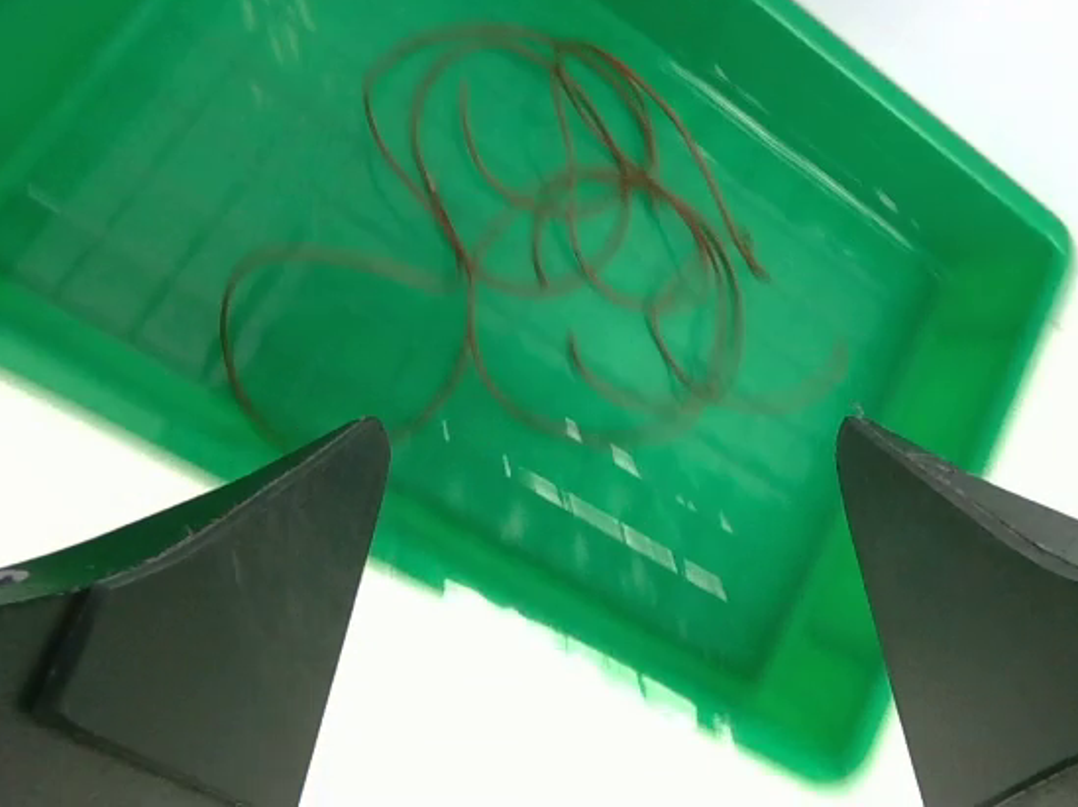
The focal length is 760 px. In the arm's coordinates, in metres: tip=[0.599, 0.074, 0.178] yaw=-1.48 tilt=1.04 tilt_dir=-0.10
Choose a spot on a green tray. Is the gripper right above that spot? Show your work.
Green tray: at (187, 16)
Going straight down, the gripper lands at: (462, 446)
Offset right in the image ≈ -0.103 m
Offset up in the image ≈ 0.155 m
Image right, in the arm's axes = (cos(yaw), sin(yaw)) = (cos(-1.48), sin(-1.48)) = (0.091, -0.996)
Image up, in the arm's axes = (-sin(yaw), cos(yaw)) = (0.996, 0.091)
Move = offset right × image right + offset up × image up = -0.103 × (0.091, -0.996) + 0.155 × (0.996, 0.091) = (0.145, 0.117) m
New position = tip + move = (0.599, 0.074) + (0.145, 0.117) = (0.744, 0.191) m
Length of the move = √(0.145² + 0.117²) = 0.186 m
Lined up (within 0.02 m)? 0.186 ≥ 0.02, so no
